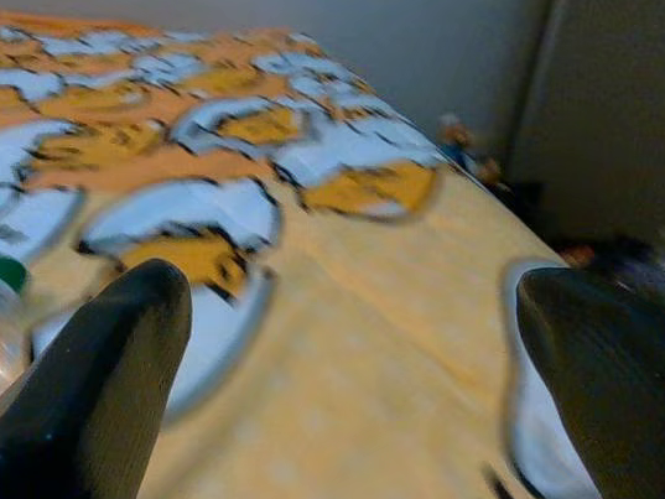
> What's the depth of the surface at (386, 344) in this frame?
0.274 m
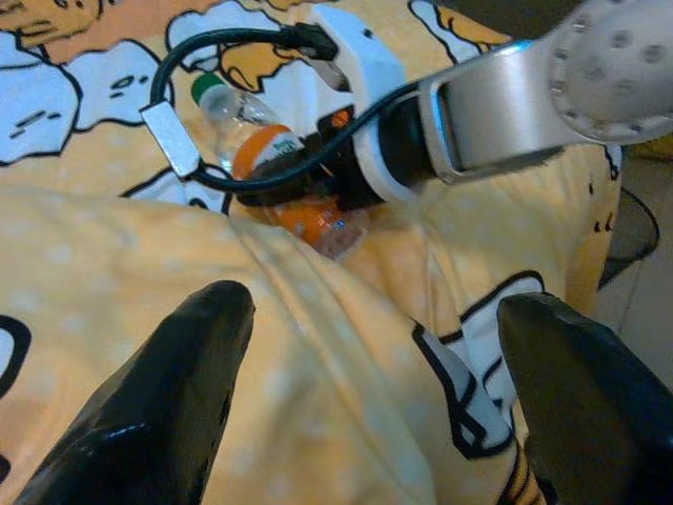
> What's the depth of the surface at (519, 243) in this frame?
0.350 m
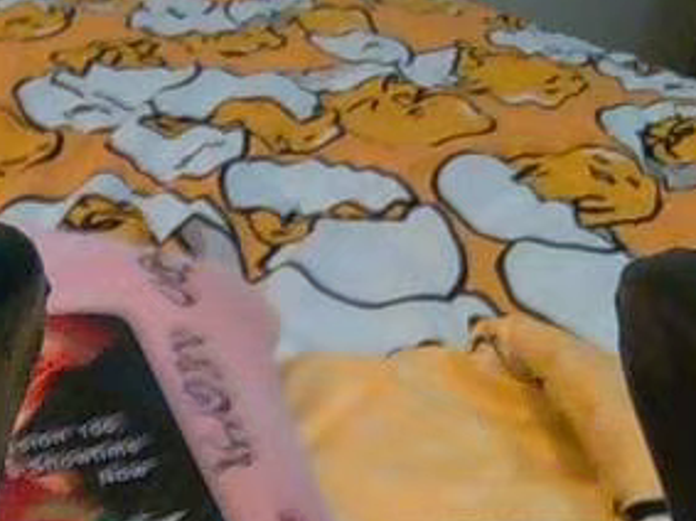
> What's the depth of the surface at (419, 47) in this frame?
1.023 m
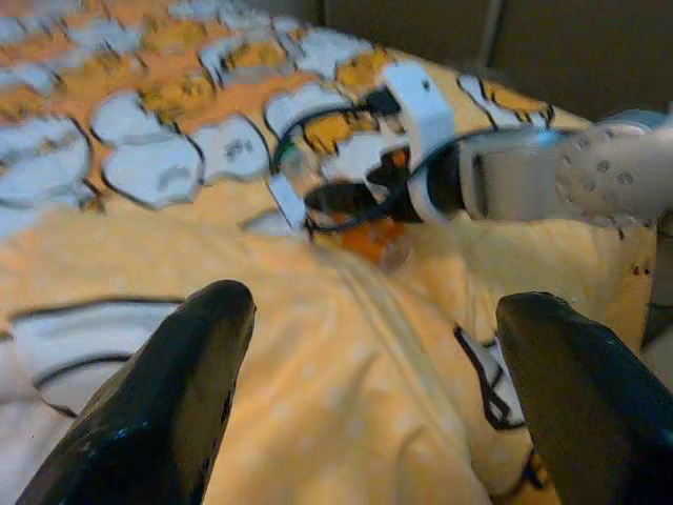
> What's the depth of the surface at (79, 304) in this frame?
0.272 m
